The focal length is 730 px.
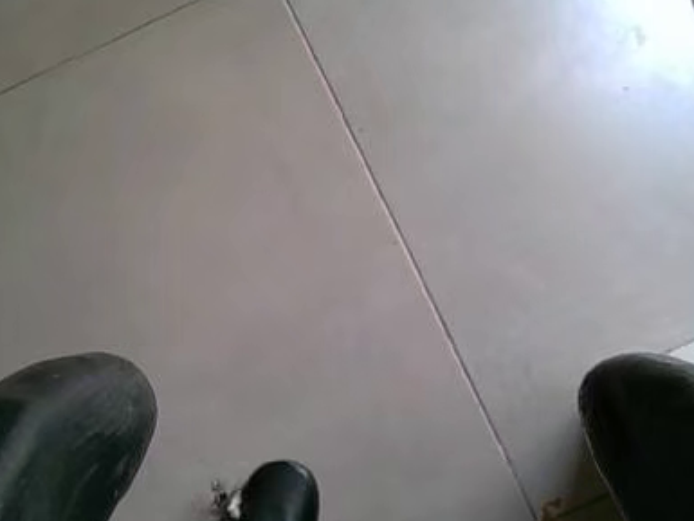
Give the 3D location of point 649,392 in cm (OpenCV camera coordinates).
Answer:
(3.7, 1.6, 9.0)

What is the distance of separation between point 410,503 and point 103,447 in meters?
0.615

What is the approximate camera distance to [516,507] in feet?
2.149

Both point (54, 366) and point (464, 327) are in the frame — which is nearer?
point (54, 366)

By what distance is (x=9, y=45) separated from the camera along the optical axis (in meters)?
0.767

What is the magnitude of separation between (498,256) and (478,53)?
0.196m

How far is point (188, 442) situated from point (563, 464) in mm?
344

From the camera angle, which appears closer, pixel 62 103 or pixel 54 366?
pixel 54 366

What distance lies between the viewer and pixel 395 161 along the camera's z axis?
0.703m

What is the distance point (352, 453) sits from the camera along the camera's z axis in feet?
2.179

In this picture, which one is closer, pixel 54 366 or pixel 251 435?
pixel 54 366

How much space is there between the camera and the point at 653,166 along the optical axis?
0.697 meters

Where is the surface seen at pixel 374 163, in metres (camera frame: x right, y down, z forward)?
(0.025, -0.090, 0.704)

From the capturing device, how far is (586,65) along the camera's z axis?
2.346ft

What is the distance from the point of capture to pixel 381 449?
664 mm

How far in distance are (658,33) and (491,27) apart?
15.6 centimetres

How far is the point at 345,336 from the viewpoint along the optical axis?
2.231 feet

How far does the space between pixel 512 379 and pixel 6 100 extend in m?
0.581

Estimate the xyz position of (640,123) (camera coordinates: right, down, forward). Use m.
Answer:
(0.272, -0.125, 0.705)

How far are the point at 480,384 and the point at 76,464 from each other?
62.3 cm

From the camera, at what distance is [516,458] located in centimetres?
66.1
